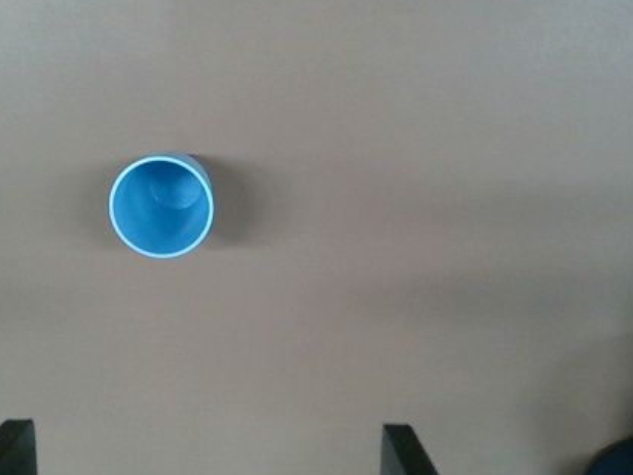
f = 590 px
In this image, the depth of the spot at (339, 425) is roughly 620 millimeters.
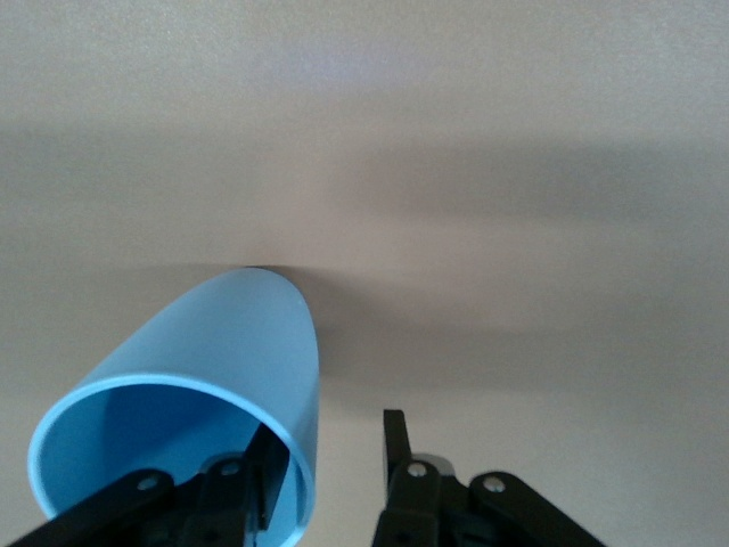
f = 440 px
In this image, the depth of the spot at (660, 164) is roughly 186 millimeters.
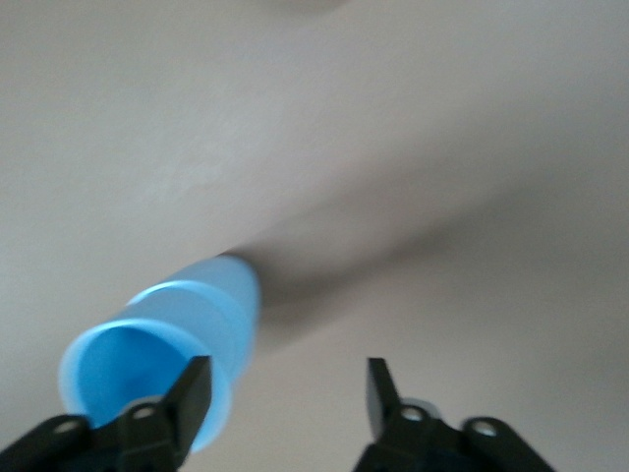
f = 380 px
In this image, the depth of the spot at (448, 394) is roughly 351 millimeters.
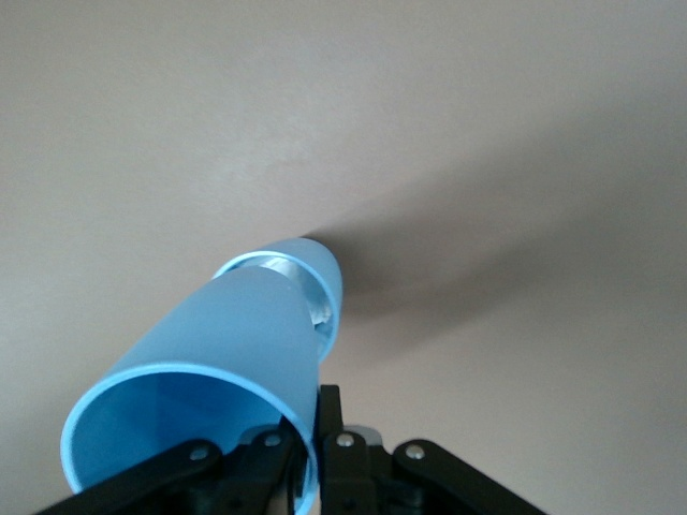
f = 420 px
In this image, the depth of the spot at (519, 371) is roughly 342 millimeters.
